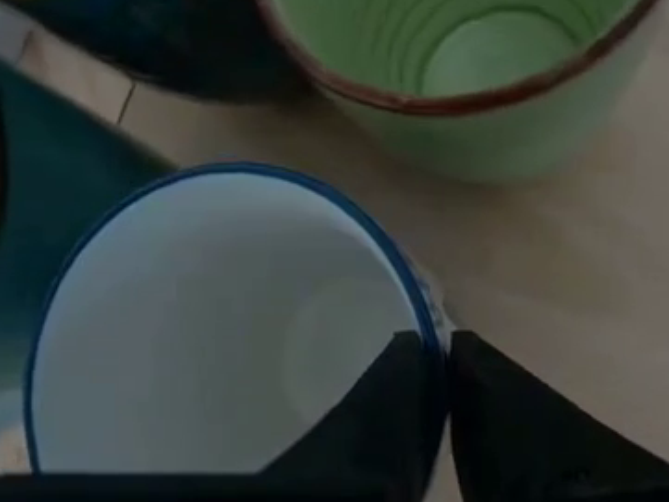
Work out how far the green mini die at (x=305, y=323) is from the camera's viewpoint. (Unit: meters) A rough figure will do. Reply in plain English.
I can't find the green mini die in this picture.
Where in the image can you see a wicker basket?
I don't see the wicker basket anywhere in the frame.
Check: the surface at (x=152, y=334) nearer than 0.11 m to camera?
No
